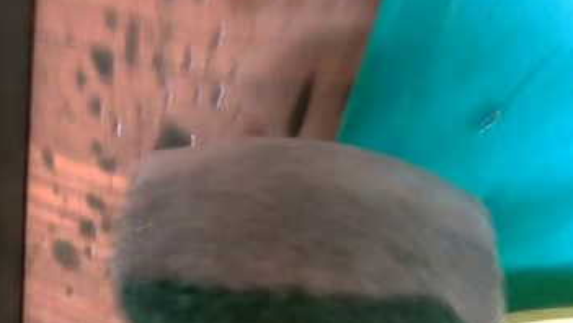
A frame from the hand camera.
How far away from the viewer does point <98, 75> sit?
about 16.6 centimetres
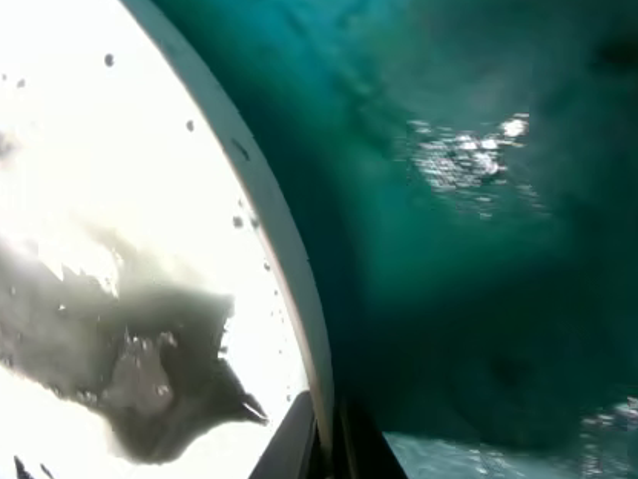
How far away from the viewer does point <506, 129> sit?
about 7.3 centimetres
